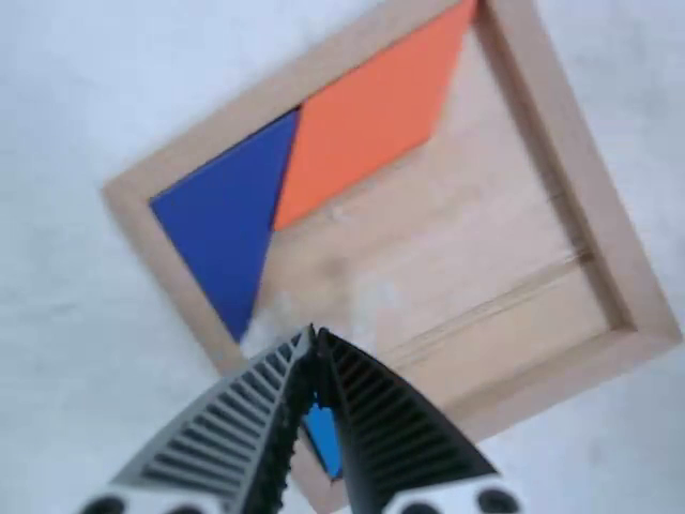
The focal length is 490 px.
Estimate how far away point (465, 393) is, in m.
0.146
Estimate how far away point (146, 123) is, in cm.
12.8
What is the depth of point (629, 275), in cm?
13.4
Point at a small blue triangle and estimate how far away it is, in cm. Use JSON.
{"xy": [215, 214], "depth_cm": 12.8}
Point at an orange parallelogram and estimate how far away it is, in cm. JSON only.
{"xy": [379, 111], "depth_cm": 12.0}
